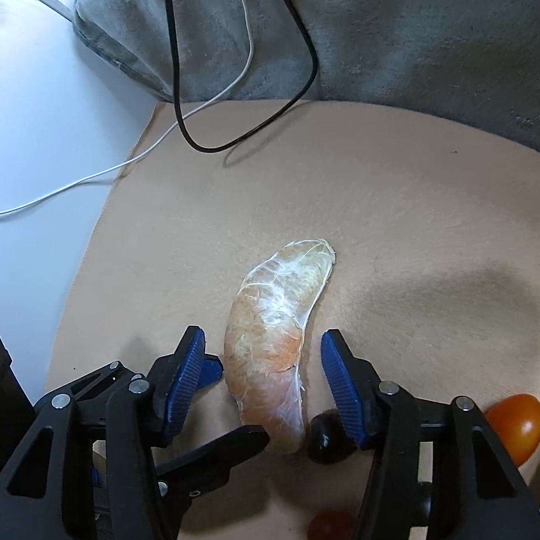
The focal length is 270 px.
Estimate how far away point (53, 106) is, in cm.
19.2
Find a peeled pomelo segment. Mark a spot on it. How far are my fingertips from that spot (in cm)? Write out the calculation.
Where the fingertips would meet: pixel (261, 339), depth ~ 12.9 cm
Peeled pomelo segment: pixel (274, 303), depth ~ 12.1 cm
Ahead = object depth - fingertip depth = 12.1 - 12.9 = -0.8 cm
Right of the fingertips ~ 0.5 cm
Down from the fingertips ~ -1.9 cm
Distance = sqrt(ahead**2 + right**2 + down**2) = sqrt((-0.8)**2 + 0.5**2 + (-1.9)**2) = 2.1 cm
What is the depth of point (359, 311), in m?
0.118
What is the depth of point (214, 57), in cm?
17.3
